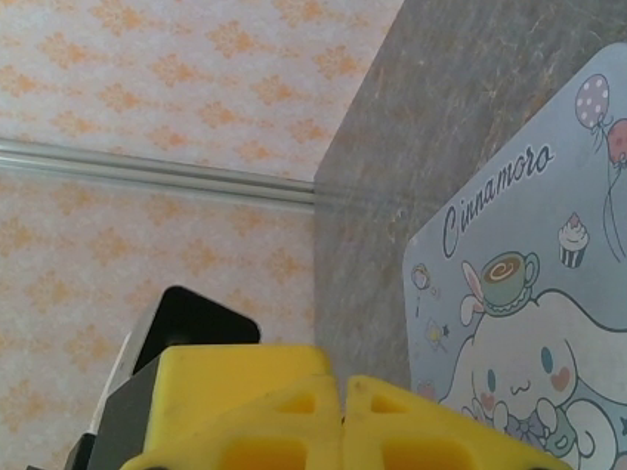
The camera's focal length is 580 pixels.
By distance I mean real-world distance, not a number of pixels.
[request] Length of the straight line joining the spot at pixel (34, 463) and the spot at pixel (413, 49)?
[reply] Just about 61.7 centimeters.
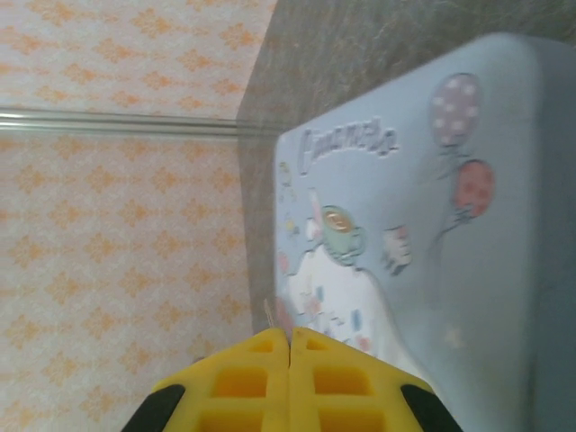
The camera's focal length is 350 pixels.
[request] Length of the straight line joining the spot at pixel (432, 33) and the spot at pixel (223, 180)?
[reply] Just about 64.7 centimeters.
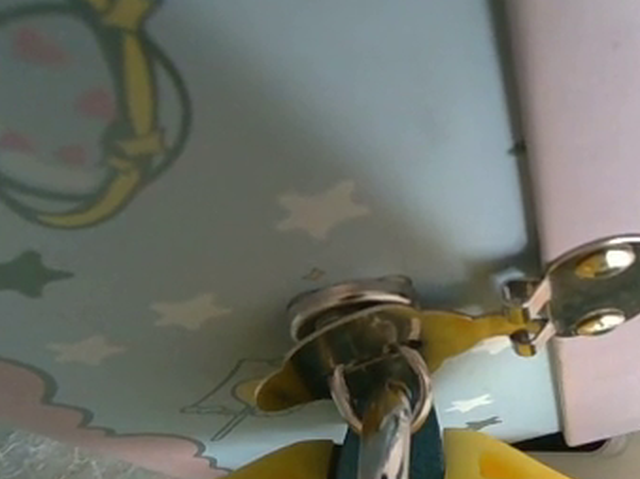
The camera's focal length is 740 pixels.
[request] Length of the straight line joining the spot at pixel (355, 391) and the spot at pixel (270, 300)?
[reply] Just about 1.2 centimeters.
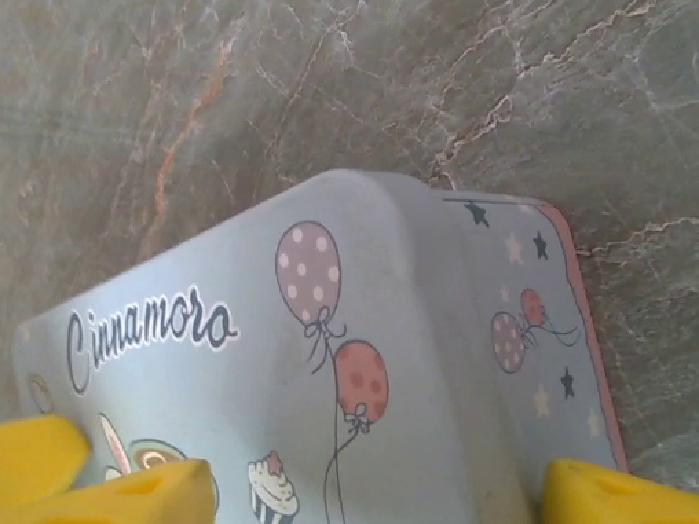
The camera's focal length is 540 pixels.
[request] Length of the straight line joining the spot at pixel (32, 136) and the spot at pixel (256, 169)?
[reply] Just about 22.7 centimeters.
